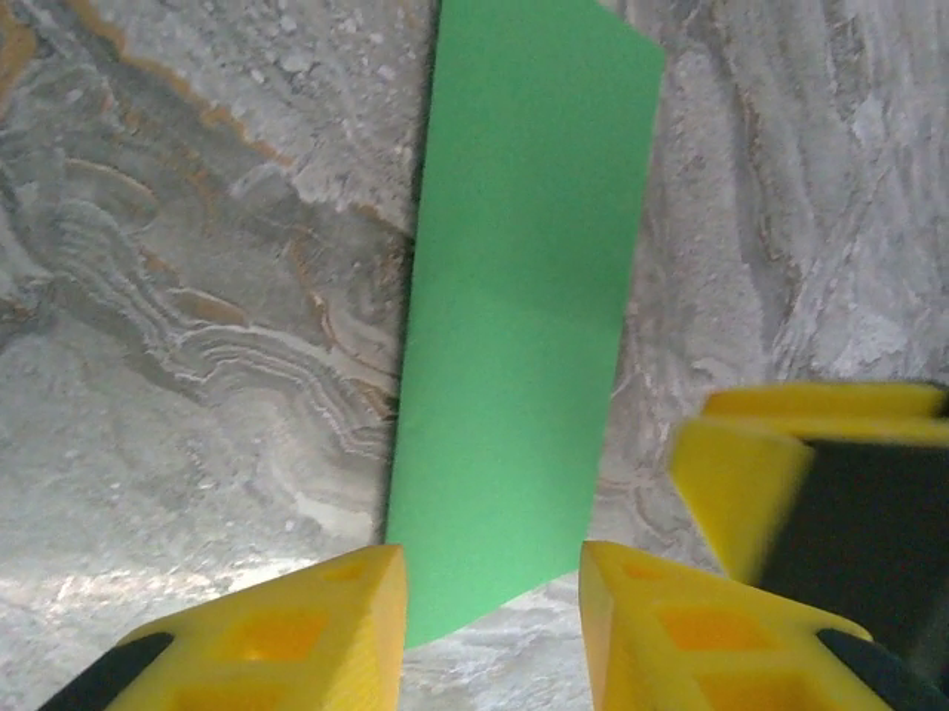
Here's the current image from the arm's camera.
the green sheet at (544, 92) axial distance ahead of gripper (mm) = 117
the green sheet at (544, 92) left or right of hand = right
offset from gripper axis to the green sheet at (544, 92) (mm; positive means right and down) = [16, -68]
